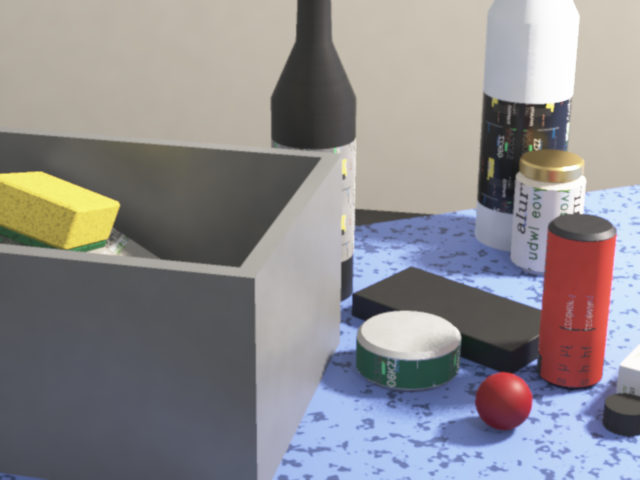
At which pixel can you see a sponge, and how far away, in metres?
[54,213], 0.910 metres

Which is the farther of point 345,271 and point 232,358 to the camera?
point 345,271

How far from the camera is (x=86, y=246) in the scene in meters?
0.96

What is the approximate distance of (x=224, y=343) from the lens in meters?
0.83

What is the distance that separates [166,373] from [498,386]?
0.838 ft

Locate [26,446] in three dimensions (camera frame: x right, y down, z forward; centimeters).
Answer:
(-20.4, 14.4, 89.3)

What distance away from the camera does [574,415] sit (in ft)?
3.24

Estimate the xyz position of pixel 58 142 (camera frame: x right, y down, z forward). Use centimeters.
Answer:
(-22.0, -8.2, 107.9)

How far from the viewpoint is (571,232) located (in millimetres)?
980

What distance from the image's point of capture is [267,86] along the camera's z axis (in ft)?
11.86

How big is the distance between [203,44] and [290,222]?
9.118 feet

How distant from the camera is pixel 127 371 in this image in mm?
851

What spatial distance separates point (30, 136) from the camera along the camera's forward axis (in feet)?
3.55

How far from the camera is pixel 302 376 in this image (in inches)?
38.09

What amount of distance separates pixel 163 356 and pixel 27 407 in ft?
0.37

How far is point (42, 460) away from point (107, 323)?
0.408 feet

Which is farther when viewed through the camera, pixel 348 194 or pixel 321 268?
pixel 348 194

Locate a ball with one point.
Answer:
(503, 401)

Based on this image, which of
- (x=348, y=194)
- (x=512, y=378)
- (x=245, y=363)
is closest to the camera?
(x=245, y=363)
